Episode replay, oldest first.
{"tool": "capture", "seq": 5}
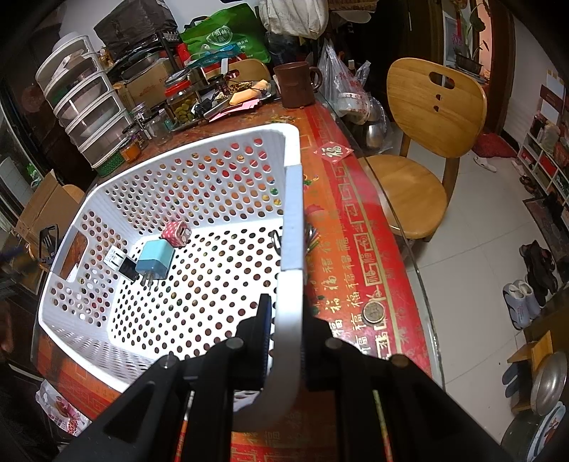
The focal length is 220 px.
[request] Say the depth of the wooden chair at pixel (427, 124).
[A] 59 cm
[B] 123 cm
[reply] [A] 59 cm
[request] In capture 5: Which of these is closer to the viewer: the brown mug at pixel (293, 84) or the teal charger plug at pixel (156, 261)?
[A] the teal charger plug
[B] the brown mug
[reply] [A] the teal charger plug
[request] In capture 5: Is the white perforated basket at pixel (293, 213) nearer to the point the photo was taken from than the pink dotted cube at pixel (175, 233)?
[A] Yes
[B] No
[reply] [A] Yes
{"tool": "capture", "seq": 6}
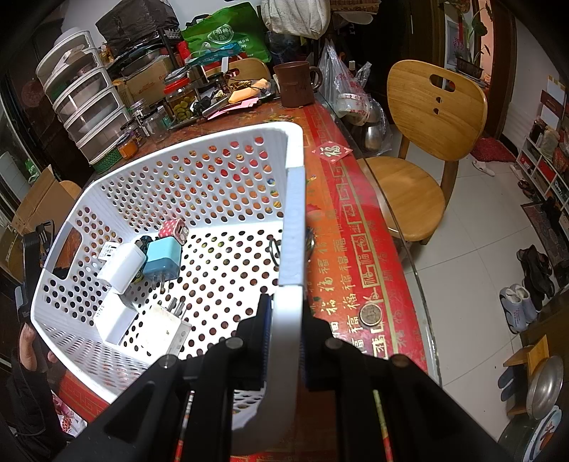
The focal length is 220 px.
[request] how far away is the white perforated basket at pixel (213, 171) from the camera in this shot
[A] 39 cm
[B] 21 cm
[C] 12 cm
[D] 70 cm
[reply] [B] 21 cm
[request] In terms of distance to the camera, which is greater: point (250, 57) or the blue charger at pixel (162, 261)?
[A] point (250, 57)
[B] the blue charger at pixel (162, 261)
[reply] [A] point (250, 57)
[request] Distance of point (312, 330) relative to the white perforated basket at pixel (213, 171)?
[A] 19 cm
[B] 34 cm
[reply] [A] 19 cm
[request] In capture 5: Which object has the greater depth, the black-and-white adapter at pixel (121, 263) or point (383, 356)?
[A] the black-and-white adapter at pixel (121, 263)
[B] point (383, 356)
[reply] [A] the black-and-white adapter at pixel (121, 263)
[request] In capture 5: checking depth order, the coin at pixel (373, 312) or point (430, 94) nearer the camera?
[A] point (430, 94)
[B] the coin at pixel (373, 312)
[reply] [B] the coin at pixel (373, 312)
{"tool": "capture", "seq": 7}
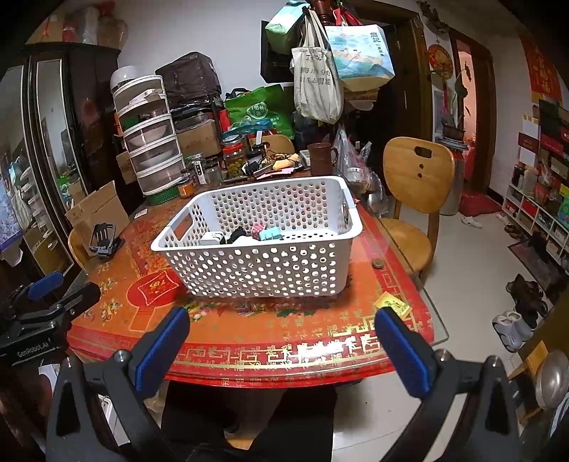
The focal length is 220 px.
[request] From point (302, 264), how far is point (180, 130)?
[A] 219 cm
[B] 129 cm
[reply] [B] 129 cm
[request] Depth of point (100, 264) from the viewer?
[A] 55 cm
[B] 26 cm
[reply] [A] 55 cm
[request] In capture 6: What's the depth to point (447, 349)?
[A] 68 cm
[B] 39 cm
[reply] [A] 68 cm
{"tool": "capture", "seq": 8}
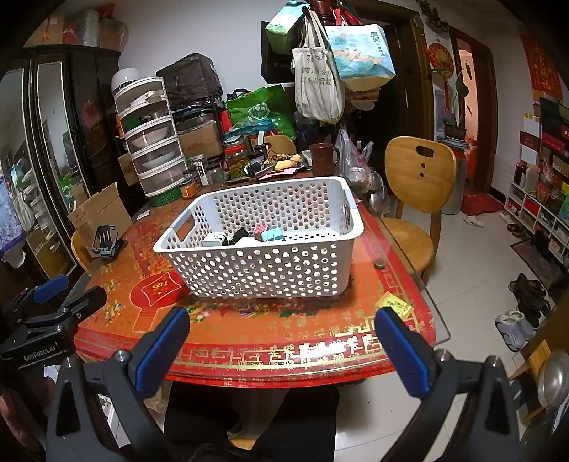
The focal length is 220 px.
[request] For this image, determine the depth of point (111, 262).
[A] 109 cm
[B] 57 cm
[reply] [B] 57 cm
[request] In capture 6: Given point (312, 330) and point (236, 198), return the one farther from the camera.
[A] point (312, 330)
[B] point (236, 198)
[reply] [B] point (236, 198)
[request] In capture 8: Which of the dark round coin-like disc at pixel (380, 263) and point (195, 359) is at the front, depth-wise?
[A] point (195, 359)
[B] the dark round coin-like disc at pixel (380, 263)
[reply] [A] point (195, 359)
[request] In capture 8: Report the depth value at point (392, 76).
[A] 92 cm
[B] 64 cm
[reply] [B] 64 cm
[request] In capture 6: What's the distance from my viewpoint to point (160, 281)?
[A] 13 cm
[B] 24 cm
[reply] [B] 24 cm
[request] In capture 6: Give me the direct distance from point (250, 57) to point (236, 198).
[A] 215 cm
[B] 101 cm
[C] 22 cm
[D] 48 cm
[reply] [B] 101 cm
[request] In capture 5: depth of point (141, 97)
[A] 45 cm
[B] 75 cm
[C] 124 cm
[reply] [B] 75 cm
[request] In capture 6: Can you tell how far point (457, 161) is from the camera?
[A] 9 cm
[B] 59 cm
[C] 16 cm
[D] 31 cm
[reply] [B] 59 cm
